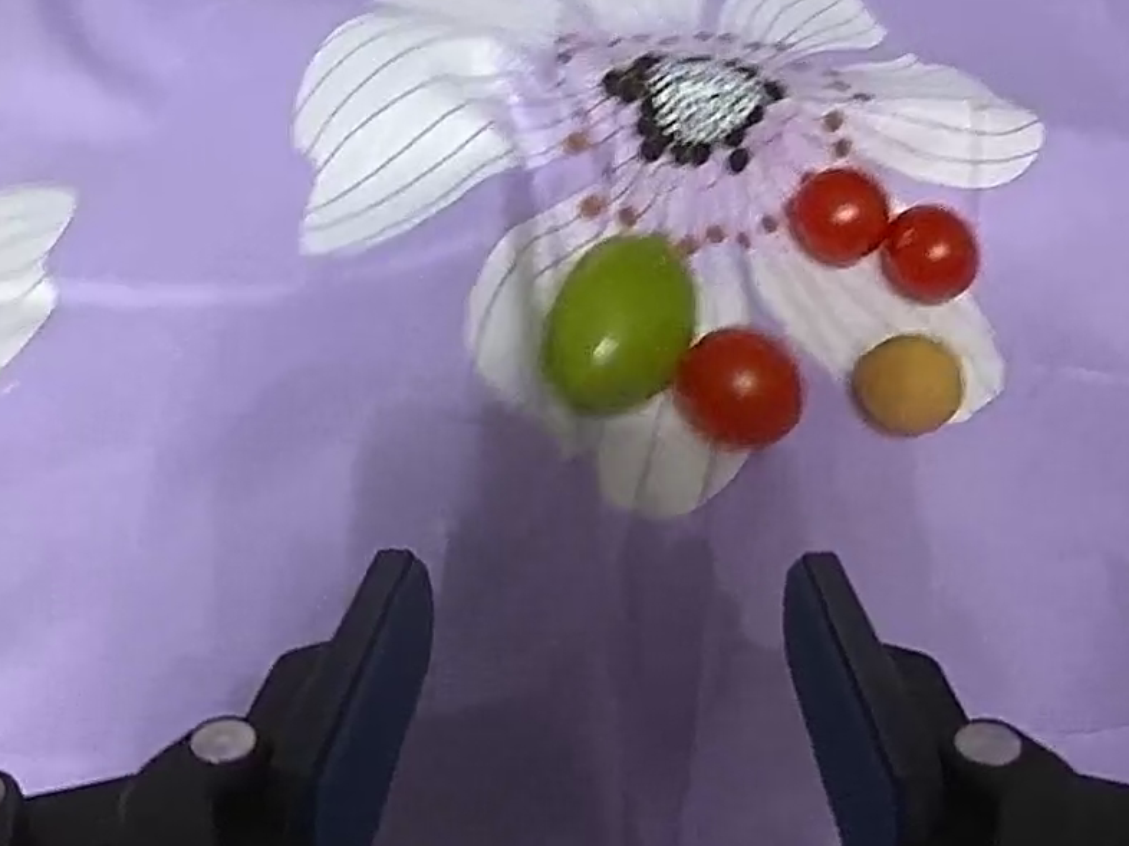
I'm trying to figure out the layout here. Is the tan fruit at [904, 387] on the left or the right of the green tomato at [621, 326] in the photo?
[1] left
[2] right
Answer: [2]
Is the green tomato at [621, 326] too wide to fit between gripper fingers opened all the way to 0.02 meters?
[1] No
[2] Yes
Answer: [2]
